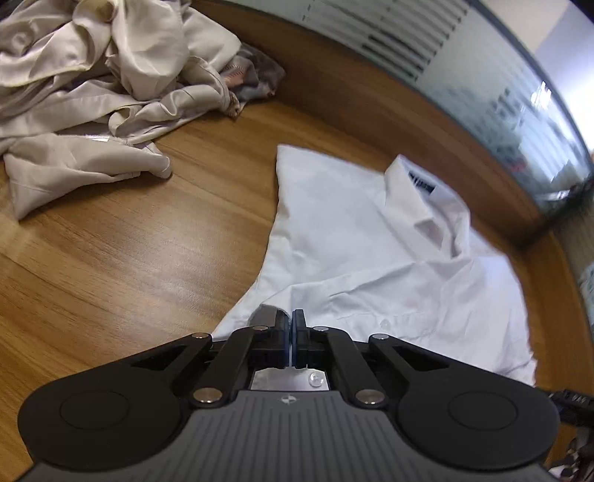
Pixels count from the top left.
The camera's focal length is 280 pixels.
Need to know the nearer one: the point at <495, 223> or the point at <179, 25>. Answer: the point at <179, 25>
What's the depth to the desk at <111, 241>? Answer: approx. 194 mm
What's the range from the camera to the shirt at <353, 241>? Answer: approx. 277 mm
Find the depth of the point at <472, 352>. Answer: approx. 267 mm
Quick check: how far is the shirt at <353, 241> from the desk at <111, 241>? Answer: approx. 226 mm
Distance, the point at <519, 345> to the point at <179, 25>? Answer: approx. 697 mm
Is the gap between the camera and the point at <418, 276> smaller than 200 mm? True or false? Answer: false
